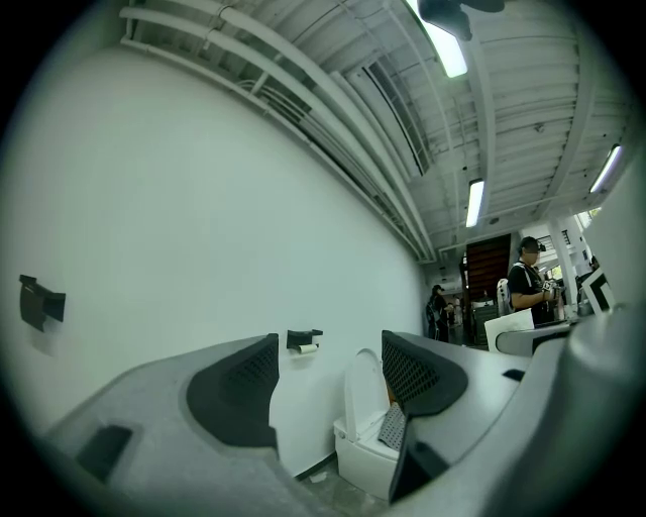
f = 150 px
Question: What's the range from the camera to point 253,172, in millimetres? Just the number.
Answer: 787

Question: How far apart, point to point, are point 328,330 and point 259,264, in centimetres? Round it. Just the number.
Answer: 62

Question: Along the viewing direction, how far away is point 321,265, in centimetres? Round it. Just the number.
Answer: 106

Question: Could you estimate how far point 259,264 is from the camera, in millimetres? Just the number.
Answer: 727

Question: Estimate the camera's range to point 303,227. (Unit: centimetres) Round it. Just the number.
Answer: 100

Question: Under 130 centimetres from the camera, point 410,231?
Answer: No.

